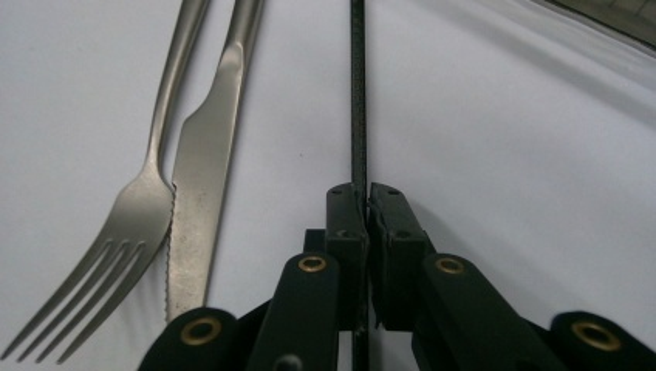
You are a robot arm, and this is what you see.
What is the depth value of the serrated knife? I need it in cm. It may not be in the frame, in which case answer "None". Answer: 12.4
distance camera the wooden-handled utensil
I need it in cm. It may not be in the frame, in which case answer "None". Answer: None
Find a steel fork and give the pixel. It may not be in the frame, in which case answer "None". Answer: (147, 209)
